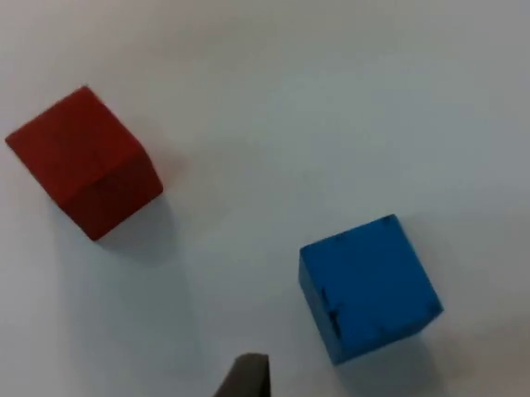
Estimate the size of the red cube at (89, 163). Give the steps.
Actual span: about 6.5 cm
Endpoints: (47, 111), (130, 214)
Span in the image = sqrt((130 - 47)^2 + (214 - 111)^2) = 132 px
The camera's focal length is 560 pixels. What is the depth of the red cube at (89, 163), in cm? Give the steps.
Depth = focal length * actual span / span in the image = 560 * 6.5 / 132 = 27.6 cm
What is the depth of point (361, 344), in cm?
24.0
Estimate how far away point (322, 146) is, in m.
0.331
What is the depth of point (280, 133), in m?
0.334
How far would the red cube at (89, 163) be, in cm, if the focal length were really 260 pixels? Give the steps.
Depth = focal length * actual span / span in the image = 260 * 6.5 / 132 = 12.8 cm
